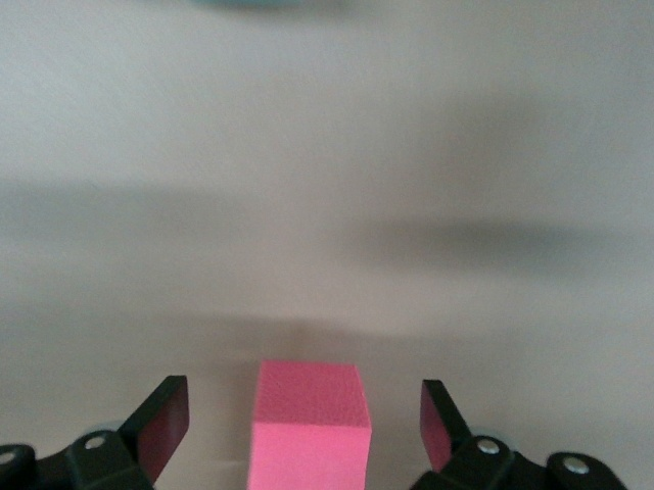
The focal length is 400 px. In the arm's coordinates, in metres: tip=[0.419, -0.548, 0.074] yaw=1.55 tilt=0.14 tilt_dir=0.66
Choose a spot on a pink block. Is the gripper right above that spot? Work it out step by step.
Pink block: at (309, 428)
Going straight down, the gripper lands at: (301, 324)
Offset right in the picture ≈ 0.001 m
Offset up in the picture ≈ -0.018 m
Picture right, in the arm's axes = (cos(yaw), sin(yaw)) = (cos(1.55), sin(1.55)) = (0.021, 1.000)
Picture up, in the arm's axes = (-sin(yaw), cos(yaw)) = (-1.000, 0.021)
Move = offset right * picture right + offset up * picture up = 0.001 * (0.021, 1.000) + (-0.018) * (-1.000, 0.021) = (0.018, 0.001) m
Goal = tip + move = (0.419, -0.548) + (0.018, 0.001) = (0.437, -0.547) m
Length of the move = sqrt(0.018^2 + 0.001^2) = 0.018 m
Lined up (within 0.02 m)? 0.018 < 0.02, so yes
